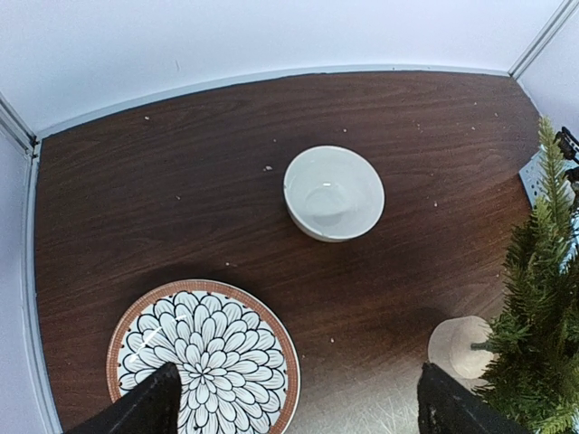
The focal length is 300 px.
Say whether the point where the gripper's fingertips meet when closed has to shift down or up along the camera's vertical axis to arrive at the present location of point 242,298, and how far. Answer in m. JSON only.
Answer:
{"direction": "down", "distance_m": 0.023}

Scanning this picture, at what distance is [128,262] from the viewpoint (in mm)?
334

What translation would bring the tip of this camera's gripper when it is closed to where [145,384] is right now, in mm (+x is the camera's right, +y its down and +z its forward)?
(-46, -7, -20)

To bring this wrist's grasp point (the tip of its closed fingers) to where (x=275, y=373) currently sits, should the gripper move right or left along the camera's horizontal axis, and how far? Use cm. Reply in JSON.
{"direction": "left", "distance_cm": 2.5}

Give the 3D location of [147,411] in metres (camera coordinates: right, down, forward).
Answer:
(-0.042, 0.052, 0.067)

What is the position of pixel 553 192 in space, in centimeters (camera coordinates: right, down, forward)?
(17.9, -2.4, 16.1)

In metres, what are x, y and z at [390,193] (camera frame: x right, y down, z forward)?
(0.133, -0.048, 0.420)

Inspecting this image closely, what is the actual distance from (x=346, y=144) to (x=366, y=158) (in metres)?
0.038

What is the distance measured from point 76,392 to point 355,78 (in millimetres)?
647

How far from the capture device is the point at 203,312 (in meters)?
0.315

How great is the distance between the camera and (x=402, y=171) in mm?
438

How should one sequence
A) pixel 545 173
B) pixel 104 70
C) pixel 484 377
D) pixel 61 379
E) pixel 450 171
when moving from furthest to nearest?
pixel 450 171 → pixel 104 70 → pixel 61 379 → pixel 484 377 → pixel 545 173

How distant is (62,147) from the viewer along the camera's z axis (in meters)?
0.376

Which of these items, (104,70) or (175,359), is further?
(104,70)

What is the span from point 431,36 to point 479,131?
219 mm

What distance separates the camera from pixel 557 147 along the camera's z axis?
15.7 centimetres

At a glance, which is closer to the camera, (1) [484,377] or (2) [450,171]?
(1) [484,377]

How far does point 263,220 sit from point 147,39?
0.319m

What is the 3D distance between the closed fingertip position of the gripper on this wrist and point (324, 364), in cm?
25.6

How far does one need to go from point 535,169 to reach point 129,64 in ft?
2.361

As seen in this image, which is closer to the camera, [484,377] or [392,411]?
[484,377]

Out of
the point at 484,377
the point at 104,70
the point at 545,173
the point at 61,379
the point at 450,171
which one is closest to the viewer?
the point at 545,173

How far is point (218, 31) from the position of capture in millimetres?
384

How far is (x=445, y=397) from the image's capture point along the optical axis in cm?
7.2

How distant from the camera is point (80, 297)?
30.8 cm

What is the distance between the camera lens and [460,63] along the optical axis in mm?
591

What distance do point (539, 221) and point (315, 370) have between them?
273 mm
